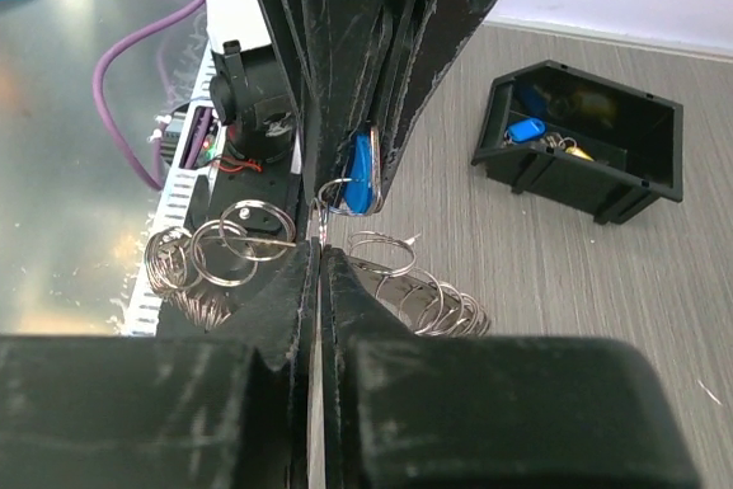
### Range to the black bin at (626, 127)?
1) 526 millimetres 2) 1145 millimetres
1)

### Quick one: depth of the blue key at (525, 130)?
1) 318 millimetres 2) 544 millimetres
2)

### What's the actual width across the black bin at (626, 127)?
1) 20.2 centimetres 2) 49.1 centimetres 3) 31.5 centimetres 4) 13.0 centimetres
4)

